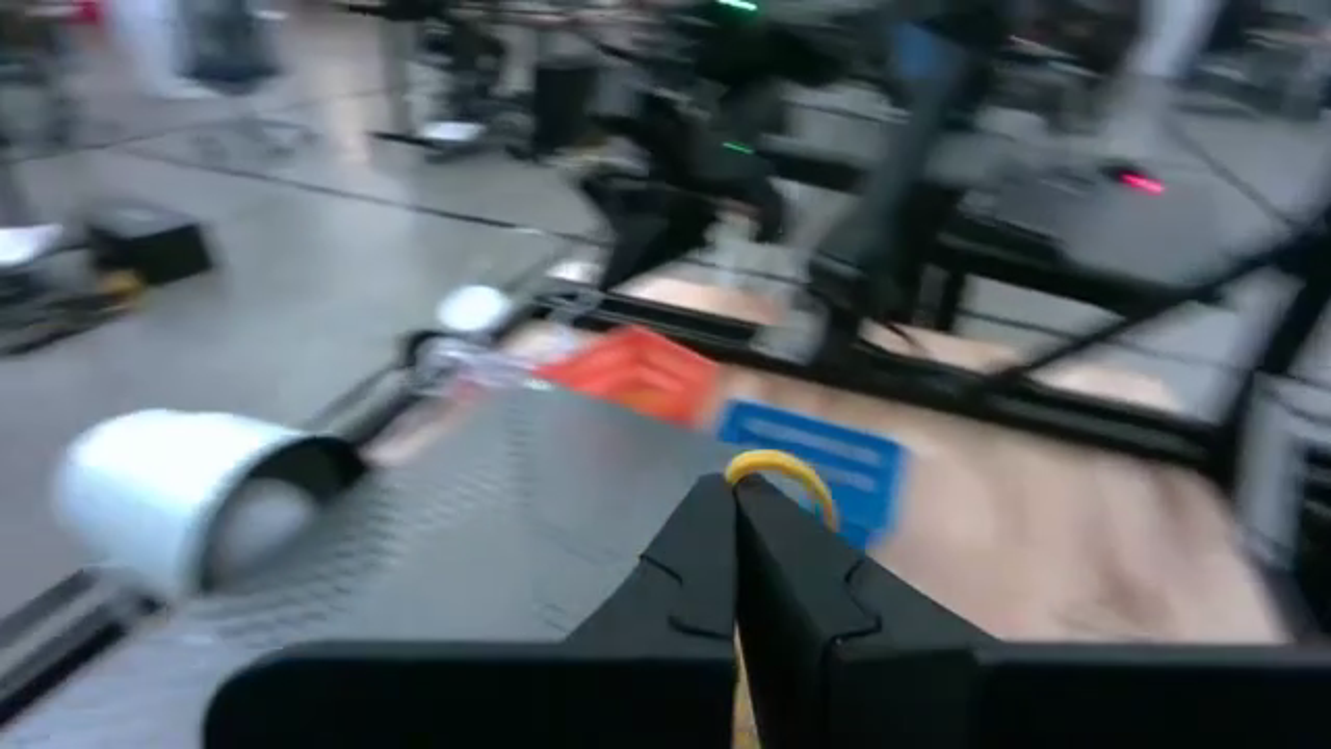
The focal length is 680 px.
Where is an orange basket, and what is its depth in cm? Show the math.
Position in the image: (635, 371)
Edges: (581, 349), (710, 394)
Size in the image = sqrt((710 - 581)^2 + (394 - 349)^2) = 137 px
Real size ≈ 13.4 cm
Distance = focal length * real size / size in the image = 680 * 13.4 / 137 = 66.5 cm
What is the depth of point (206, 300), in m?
2.749
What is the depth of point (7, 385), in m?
2.189
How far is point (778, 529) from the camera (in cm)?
8.3
